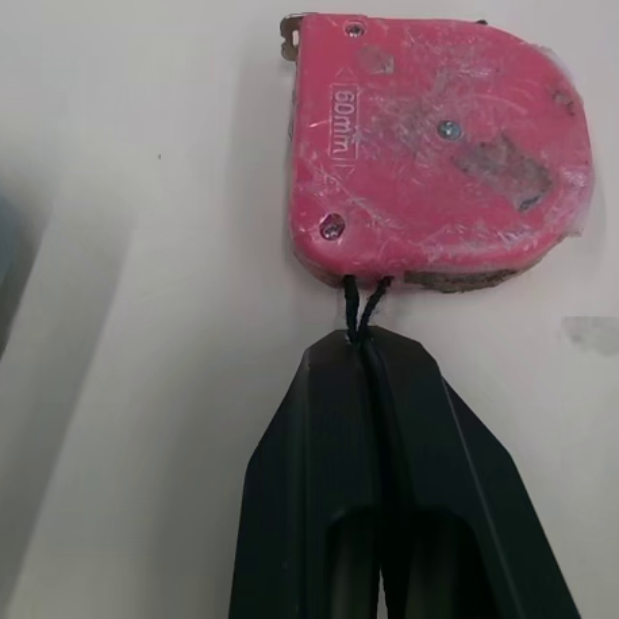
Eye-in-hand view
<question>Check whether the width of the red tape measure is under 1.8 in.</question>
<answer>nope</answer>
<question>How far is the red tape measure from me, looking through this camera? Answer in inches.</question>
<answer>approx. 4.2 in</answer>
